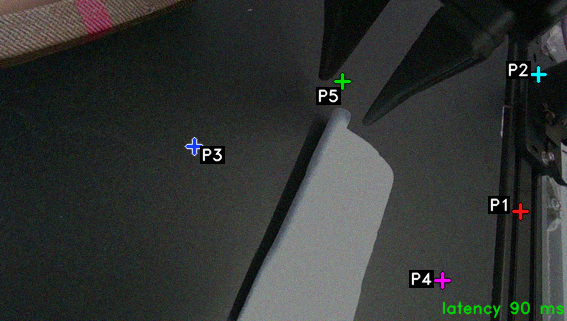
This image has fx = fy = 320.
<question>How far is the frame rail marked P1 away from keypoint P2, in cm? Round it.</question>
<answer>Just about 17 cm.</answer>
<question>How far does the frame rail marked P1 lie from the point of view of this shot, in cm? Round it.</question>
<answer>Around 30 cm.</answer>
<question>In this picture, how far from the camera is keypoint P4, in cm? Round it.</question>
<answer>Depth: 23 cm.</answer>
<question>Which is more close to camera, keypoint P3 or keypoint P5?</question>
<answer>Should be keypoint P3.</answer>
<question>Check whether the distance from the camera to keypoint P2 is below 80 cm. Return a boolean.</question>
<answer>True</answer>
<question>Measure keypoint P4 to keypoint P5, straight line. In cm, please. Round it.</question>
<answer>I'd say 16 cm.</answer>
